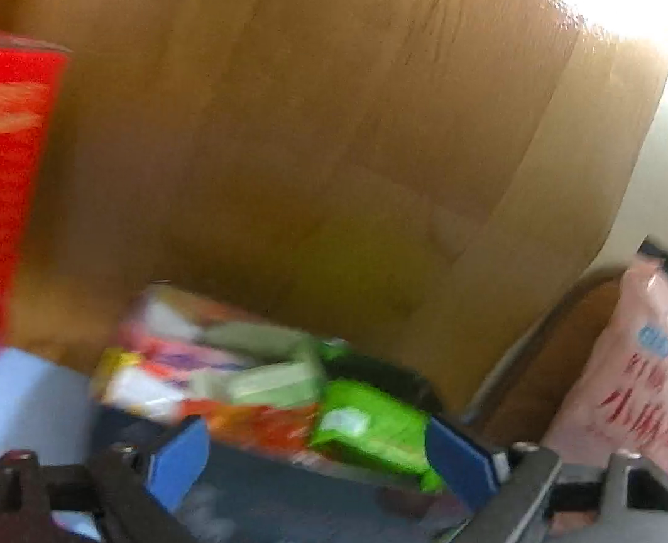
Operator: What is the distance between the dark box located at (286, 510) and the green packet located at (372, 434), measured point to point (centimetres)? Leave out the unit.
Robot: 7.3
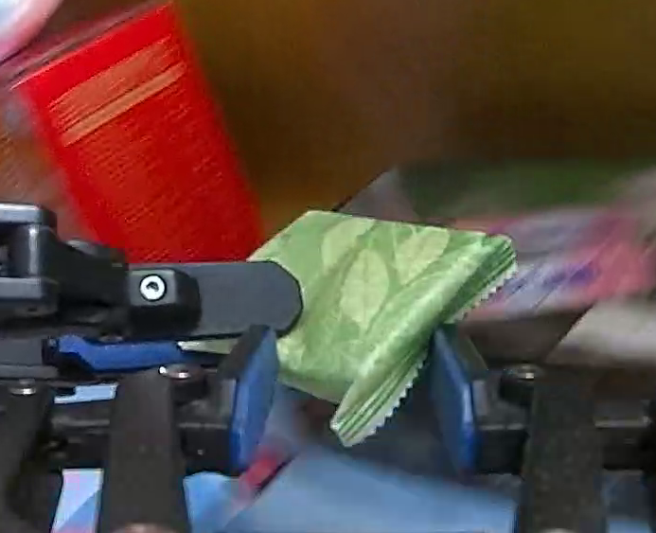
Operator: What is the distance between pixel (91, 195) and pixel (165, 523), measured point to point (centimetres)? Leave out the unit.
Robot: 28.6
